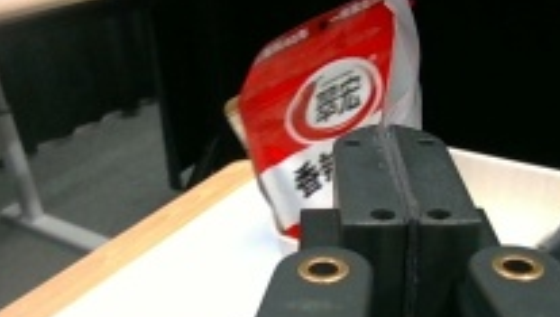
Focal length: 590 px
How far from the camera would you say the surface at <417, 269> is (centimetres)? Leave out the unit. 8.5
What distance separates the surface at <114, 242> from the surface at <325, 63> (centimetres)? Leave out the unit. 30.8
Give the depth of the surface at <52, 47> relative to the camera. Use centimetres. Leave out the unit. 241.6
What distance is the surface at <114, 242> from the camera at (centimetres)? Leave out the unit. 61.6
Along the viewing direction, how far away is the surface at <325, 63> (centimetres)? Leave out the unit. 44.3
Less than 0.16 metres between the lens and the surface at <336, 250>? yes
